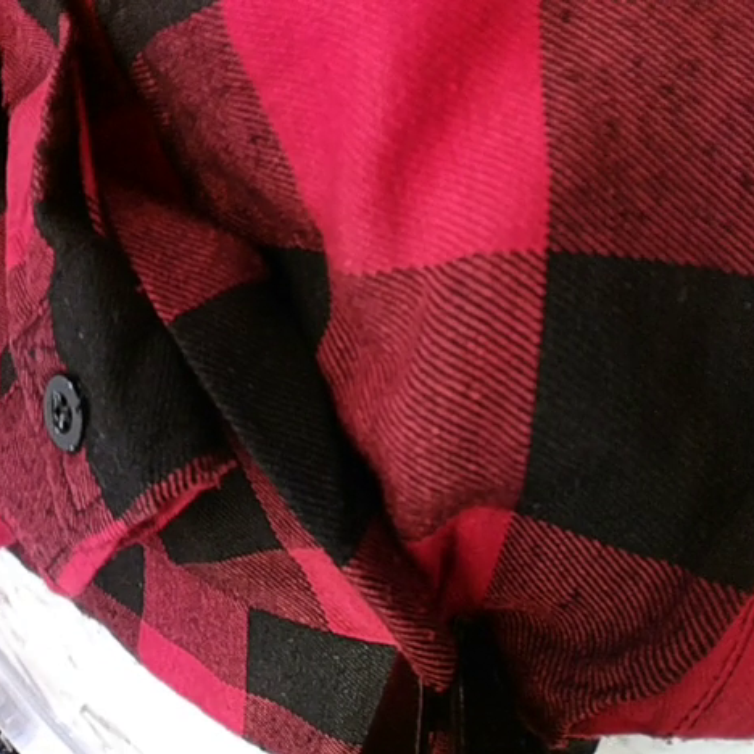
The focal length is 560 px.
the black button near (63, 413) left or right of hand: Left.
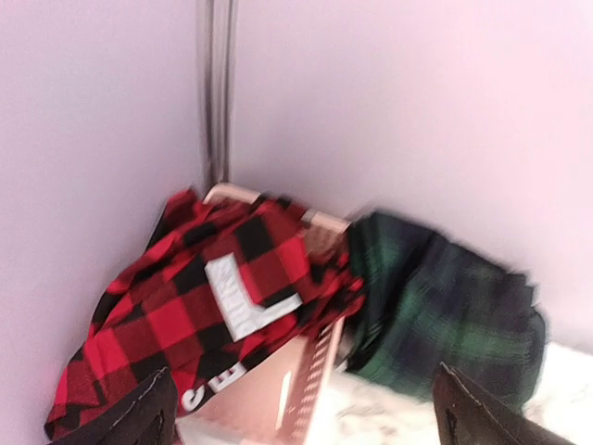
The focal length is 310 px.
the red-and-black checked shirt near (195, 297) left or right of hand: Left.
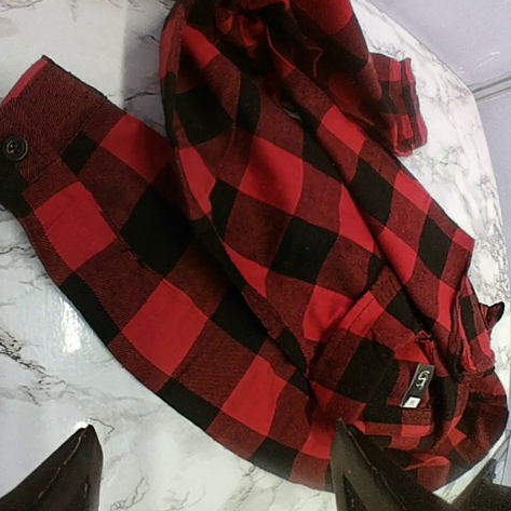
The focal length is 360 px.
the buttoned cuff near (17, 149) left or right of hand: Left.
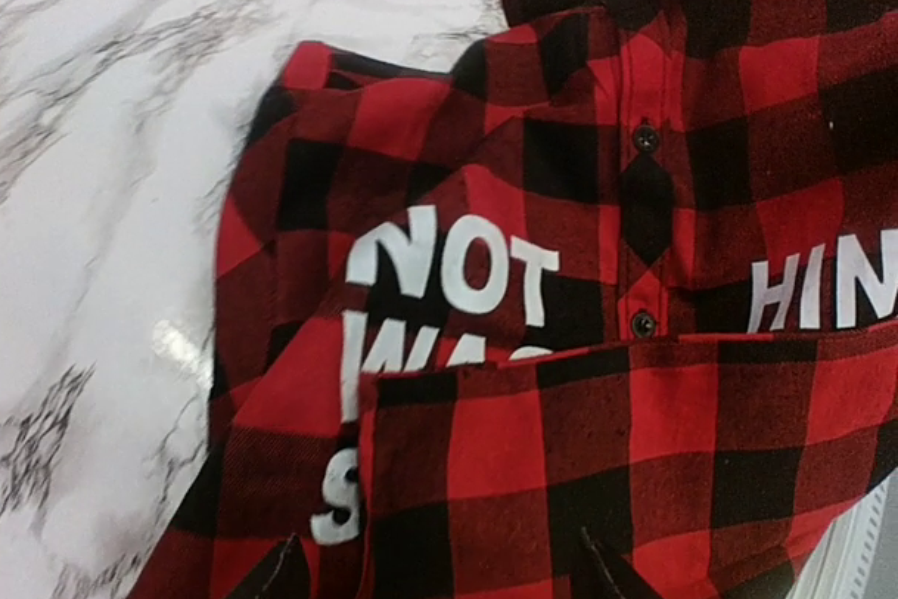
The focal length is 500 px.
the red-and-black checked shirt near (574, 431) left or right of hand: Right.
